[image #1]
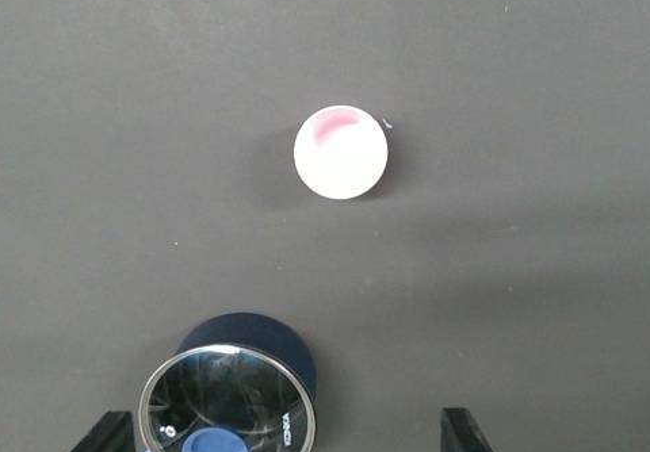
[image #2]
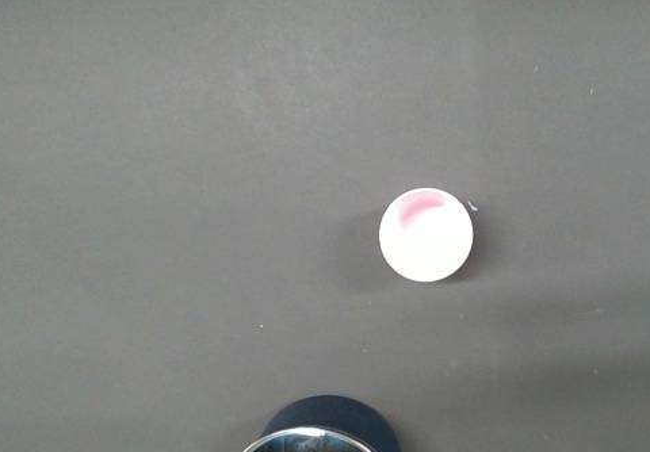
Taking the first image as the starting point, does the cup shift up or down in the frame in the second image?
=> Down
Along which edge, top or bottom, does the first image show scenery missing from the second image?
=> Bottom
